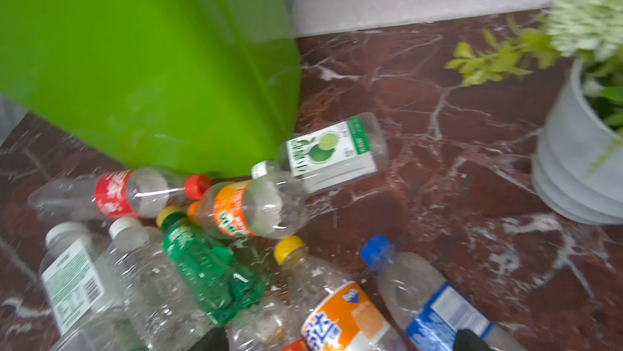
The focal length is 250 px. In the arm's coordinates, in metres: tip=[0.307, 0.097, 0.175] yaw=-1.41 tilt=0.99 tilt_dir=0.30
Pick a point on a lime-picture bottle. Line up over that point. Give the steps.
Lime-picture bottle: pixel (333, 151)
Where the gripper would land: (363, 343)
Gap right in the image ≈ -0.026 m
Gap up in the image ≈ 0.183 m
Image right, in the arm's axes = (cos(yaw), sin(yaw)) = (cos(-1.41), sin(-1.41)) = (0.160, -0.987)
Image up, in the arm's axes = (-sin(yaw), cos(yaw)) = (0.987, 0.160)
Move = gap right × image right + gap up × image up = -0.026 × (0.160, -0.987) + 0.183 × (0.987, 0.160) = (0.176, 0.055) m
Target = tip + move = (0.307, 0.097) + (0.176, 0.055) = (0.483, 0.152) m
Distance to move = √(0.176² + 0.055²) = 0.184 m
Already lined up (within 0.02 m)? 0.184 ≥ 0.02, so no
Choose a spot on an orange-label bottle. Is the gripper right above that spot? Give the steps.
Orange-label bottle: pixel (344, 331)
Where the gripper would land: (363, 343)
Gap right in the image ≈ -0.014 m
Gap up in the image ≈ 0.007 m
Image right, in the arm's axes = (cos(yaw), sin(yaw)) = (cos(-1.41), sin(-1.41)) = (0.160, -0.987)
Image up, in the arm's axes = (-sin(yaw), cos(yaw)) = (0.987, 0.160)
Move = gap right × image right + gap up × image up = -0.014 × (0.160, -0.987) + 0.007 × (0.987, 0.160) = (0.005, 0.015) m
Target = tip + move = (0.307, 0.097) + (0.005, 0.015) = (0.312, 0.112) m
Distance to move = √(0.005² + 0.015²) = 0.016 m
Lined up (within 0.02 m)? 0.016 < 0.02, so yes
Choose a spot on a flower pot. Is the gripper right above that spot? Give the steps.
Flower pot: pixel (594, 179)
Where the gripper would land: (363, 343)
Gap right in the image ≈ 0.177 m
Gap up in the image ≈ 0.097 m
Image right, in the arm's axes = (cos(yaw), sin(yaw)) = (cos(-1.41), sin(-1.41)) = (0.160, -0.987)
Image up, in the arm's axes = (-sin(yaw), cos(yaw)) = (0.987, 0.160)
Move = gap right × image right + gap up × image up = 0.177 × (0.160, -0.987) + 0.097 × (0.987, 0.160) = (0.124, -0.159) m
Target = tip + move = (0.307, 0.097) + (0.124, -0.159) = (0.431, -0.062) m
Distance to move = √(0.124² + (-0.159)²) = 0.202 m
Lined up (within 0.02 m)? 0.202 ≥ 0.02, so no
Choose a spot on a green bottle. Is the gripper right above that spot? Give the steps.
Green bottle: pixel (208, 276)
Where the gripper would land: (363, 343)
Gap right in the image ≈ -0.137 m
Gap up in the image ≈ 0.052 m
Image right, in the arm's axes = (cos(yaw), sin(yaw)) = (cos(-1.41), sin(-1.41)) = (0.160, -0.987)
Image up, in the arm's axes = (-sin(yaw), cos(yaw)) = (0.987, 0.160)
Move = gap right × image right + gap up × image up = -0.137 × (0.160, -0.987) + 0.052 × (0.987, 0.160) = (0.029, 0.144) m
Target = tip + move = (0.307, 0.097) + (0.029, 0.144) = (0.336, 0.241) m
Distance to move = √(0.029² + 0.144²) = 0.147 m
Lined up (within 0.02 m)? 0.147 ≥ 0.02, so no
